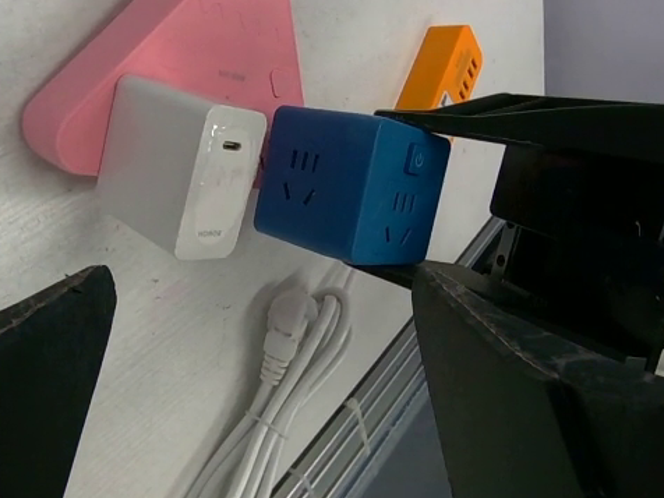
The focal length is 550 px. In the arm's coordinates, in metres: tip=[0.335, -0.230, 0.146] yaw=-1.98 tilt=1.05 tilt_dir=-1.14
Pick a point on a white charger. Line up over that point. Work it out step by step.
White charger: pixel (177, 169)
Going straight down, the gripper lands at: (42, 224)
Offset right in the picture ≈ 0.010 m
Offset up in the picture ≈ 0.026 m
Picture right, in the arm's axes = (cos(yaw), sin(yaw)) = (cos(-1.98), sin(-1.98)) = (-0.398, -0.917)
Picture up, in the arm's axes = (-sin(yaw), cos(yaw)) = (0.917, -0.398)
Move = offset right * picture right + offset up * picture up = 0.010 * (-0.398, -0.917) + 0.026 * (0.917, -0.398) = (0.020, -0.020) m
Target = tip + move = (0.335, -0.230) + (0.020, -0.020) = (0.355, -0.250) m
Length of the move = sqrt(0.020^2 + (-0.020)^2) = 0.028 m
Lined up already (within 0.02 m)? 0.028 >= 0.02, so no
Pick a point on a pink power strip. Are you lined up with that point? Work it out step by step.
Pink power strip: pixel (209, 29)
Going straight down, the gripper lands at: (42, 224)
Offset right in the picture ≈ 0.056 m
Offset up in the picture ≈ 0.080 m
Picture right, in the arm's axes = (cos(yaw), sin(yaw)) = (cos(-1.98), sin(-1.98)) = (-0.398, -0.917)
Picture up, in the arm's axes = (-sin(yaw), cos(yaw)) = (0.917, -0.398)
Move = offset right * picture right + offset up * picture up = 0.056 * (-0.398, -0.917) + 0.080 * (0.917, -0.398) = (0.051, -0.083) m
Target = tip + move = (0.335, -0.230) + (0.051, -0.083) = (0.386, -0.313) m
Length of the move = sqrt(0.051^2 + (-0.083)^2) = 0.097 m
Lined up (within 0.02 m)? 0.097 >= 0.02, so no
